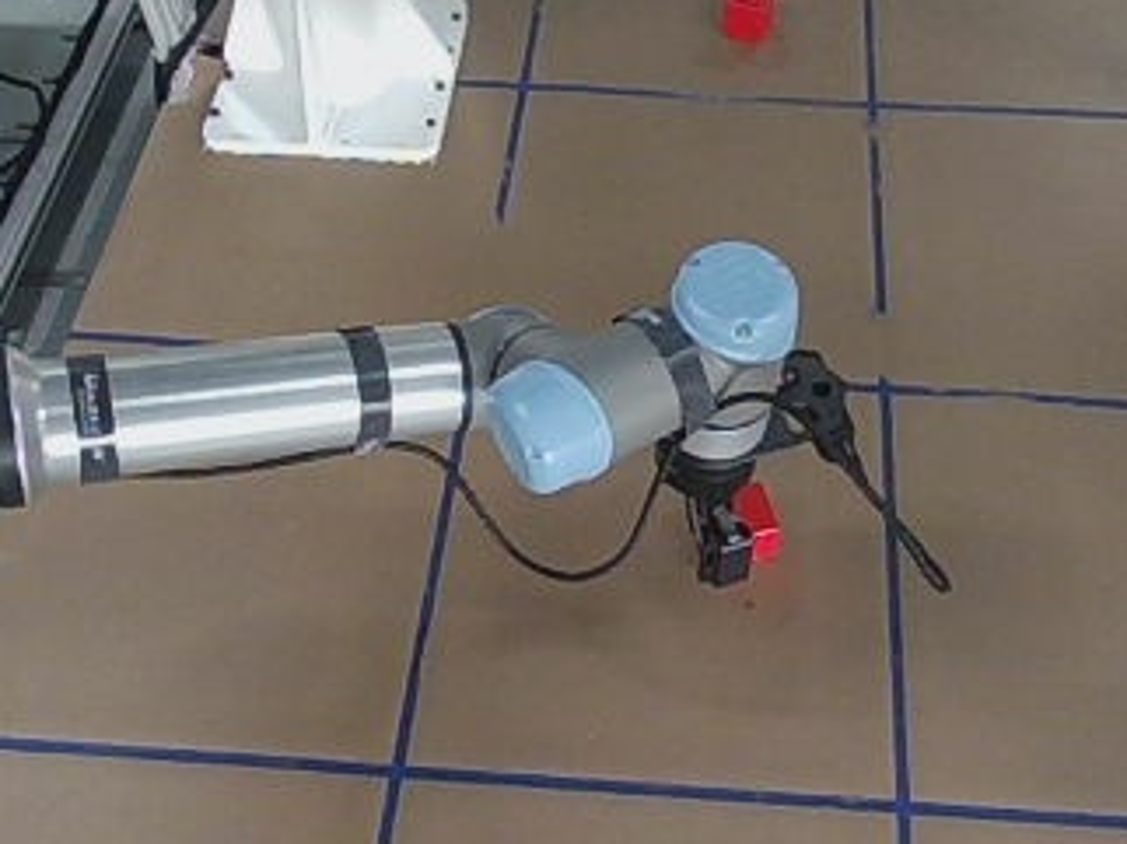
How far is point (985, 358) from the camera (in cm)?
126.3
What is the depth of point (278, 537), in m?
1.15
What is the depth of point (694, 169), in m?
1.41
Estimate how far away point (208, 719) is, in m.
1.05
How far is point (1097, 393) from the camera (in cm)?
123.5
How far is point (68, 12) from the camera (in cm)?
268.6
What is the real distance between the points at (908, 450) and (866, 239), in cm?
26.4
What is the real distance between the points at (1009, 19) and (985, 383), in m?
0.56
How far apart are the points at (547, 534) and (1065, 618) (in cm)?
45.2
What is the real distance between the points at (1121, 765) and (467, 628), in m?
0.54
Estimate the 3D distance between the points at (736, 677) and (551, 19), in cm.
86.8
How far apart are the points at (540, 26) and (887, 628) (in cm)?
85.5
